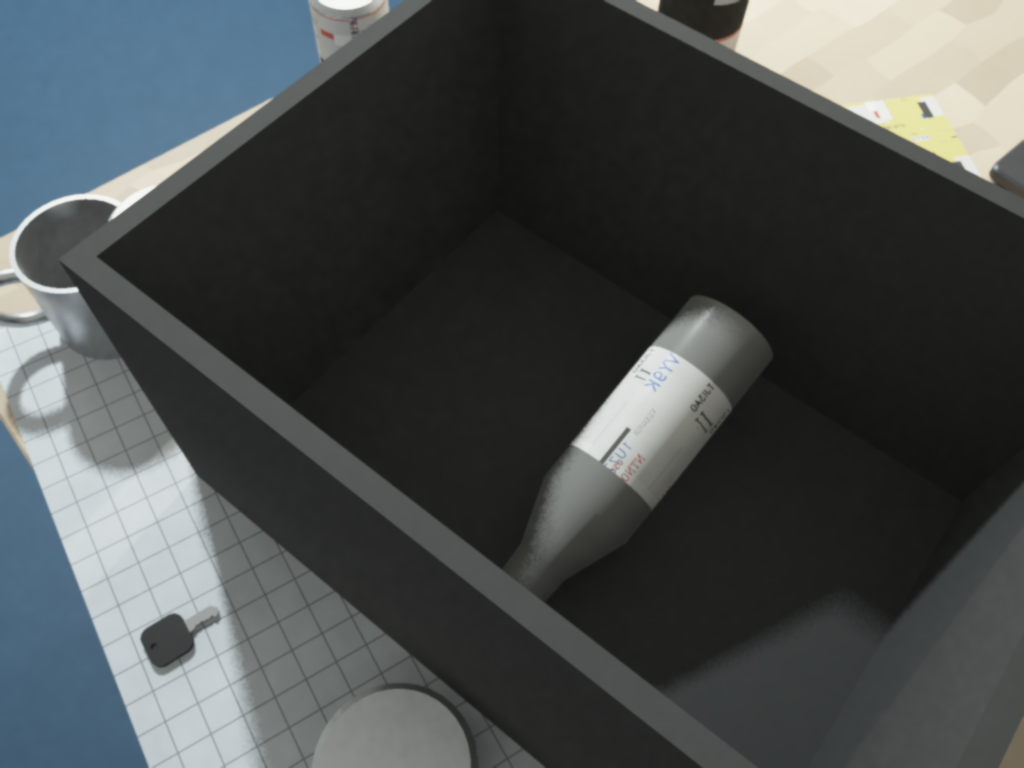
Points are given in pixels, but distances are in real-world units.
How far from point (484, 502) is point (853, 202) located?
0.275m

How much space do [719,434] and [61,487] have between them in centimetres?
42.0

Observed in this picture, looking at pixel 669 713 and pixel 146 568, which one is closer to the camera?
pixel 669 713

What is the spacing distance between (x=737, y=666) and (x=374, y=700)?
0.677 ft

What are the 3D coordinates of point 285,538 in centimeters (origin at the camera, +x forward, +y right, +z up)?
(52.7, -13.0, -8.8)

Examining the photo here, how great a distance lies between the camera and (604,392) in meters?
0.617

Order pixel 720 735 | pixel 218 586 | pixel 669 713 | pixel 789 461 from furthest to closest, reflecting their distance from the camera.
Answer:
pixel 789 461, pixel 218 586, pixel 720 735, pixel 669 713

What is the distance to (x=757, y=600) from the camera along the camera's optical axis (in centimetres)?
54.8

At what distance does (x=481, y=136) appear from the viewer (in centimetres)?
61.1

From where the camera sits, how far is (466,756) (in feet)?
1.540

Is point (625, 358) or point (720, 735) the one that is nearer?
point (720, 735)

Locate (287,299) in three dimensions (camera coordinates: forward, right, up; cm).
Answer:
(53.2, -13.0, 4.9)

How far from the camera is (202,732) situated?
1.657ft

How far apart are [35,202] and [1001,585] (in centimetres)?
158.1

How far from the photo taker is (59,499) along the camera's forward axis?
1.874 feet

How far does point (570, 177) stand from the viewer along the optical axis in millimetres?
610

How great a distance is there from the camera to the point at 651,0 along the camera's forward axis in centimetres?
83.0
